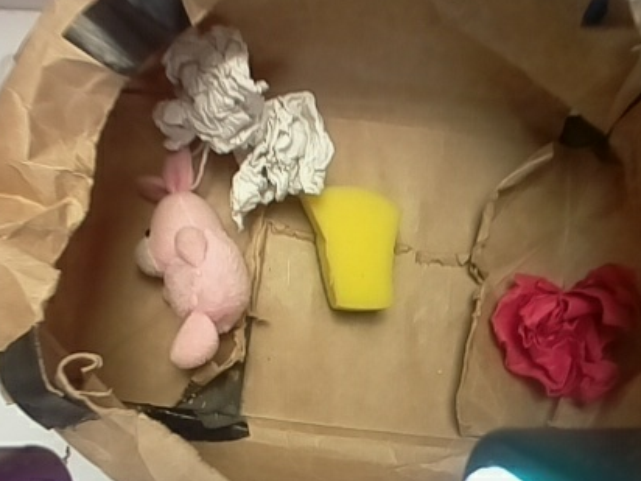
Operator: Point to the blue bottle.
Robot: not in the image
